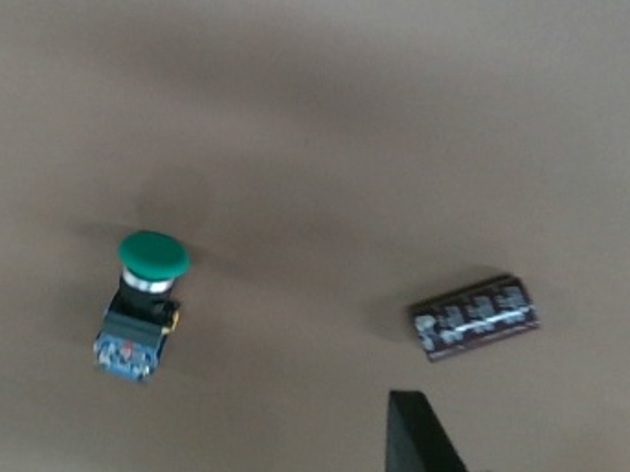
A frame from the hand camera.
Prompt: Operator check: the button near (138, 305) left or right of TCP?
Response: left

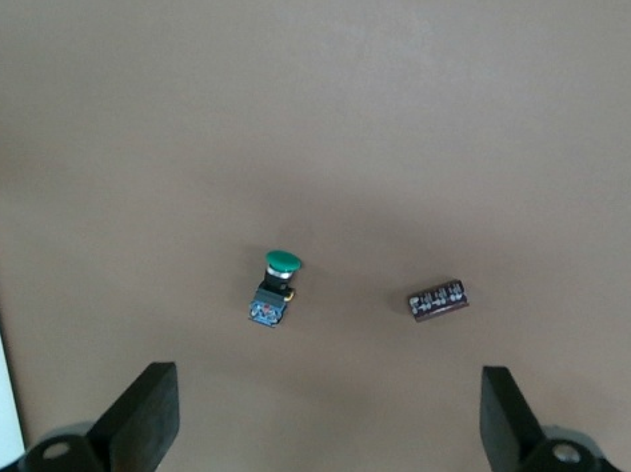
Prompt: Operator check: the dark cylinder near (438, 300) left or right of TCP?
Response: right

